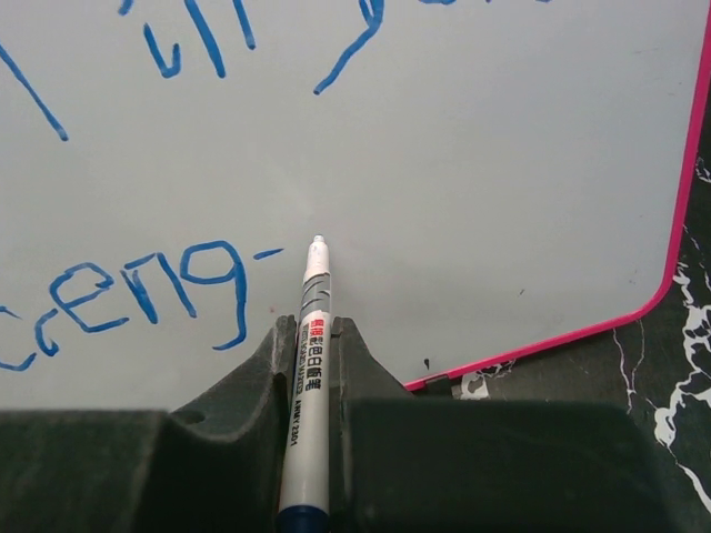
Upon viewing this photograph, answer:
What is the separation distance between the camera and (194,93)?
0.556 feet

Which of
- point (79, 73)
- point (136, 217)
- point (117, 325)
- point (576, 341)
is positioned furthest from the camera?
point (576, 341)

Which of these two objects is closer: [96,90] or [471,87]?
[96,90]

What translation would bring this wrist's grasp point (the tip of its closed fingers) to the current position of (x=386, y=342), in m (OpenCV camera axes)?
(0.027, 0.019, 0.094)

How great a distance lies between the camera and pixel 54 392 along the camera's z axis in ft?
0.71

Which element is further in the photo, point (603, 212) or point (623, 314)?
point (623, 314)

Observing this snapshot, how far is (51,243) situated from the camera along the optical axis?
184 millimetres

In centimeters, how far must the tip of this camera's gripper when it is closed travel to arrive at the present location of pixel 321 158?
7.5

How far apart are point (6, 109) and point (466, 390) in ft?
0.84

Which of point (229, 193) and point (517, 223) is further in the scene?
point (517, 223)

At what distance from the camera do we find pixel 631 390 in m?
0.28

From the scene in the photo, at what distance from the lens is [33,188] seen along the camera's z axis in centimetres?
17.3

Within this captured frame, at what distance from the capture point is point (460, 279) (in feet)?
0.77

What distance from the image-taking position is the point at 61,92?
16.0 cm

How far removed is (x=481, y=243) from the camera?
0.745ft

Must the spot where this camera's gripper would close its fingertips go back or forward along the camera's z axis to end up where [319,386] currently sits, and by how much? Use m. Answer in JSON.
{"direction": "back", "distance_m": 0.049}

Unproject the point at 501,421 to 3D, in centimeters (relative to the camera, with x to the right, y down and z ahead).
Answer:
(1.0, 1.1, 3.3)

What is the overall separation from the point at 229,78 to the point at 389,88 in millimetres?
59

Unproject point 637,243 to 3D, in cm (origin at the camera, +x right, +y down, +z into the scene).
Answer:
(14.3, -1.2, 24.7)

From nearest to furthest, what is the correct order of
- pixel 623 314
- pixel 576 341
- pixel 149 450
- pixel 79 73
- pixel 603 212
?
pixel 149 450 → pixel 79 73 → pixel 603 212 → pixel 623 314 → pixel 576 341

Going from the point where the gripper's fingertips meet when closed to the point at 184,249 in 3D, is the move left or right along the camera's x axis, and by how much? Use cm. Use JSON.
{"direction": "left", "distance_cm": 5.8}

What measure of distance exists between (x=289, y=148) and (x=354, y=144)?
0.03 metres

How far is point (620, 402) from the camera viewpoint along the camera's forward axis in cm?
27.8

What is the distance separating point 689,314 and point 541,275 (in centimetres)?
12.6

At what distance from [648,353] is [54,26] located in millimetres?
330

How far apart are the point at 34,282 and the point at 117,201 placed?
0.05m

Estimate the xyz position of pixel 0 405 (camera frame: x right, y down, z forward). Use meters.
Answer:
(-0.163, 0.064, 0.213)
